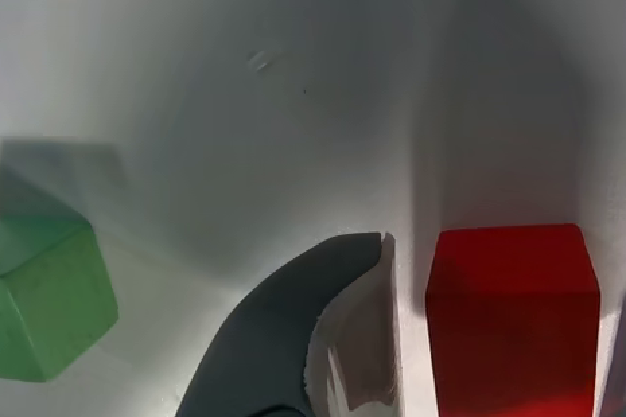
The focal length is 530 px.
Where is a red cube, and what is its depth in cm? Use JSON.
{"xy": [513, 323], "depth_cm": 11.9}
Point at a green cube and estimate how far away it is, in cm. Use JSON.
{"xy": [28, 295], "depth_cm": 15.6}
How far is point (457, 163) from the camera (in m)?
0.15
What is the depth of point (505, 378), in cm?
12.5
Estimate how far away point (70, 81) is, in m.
0.15
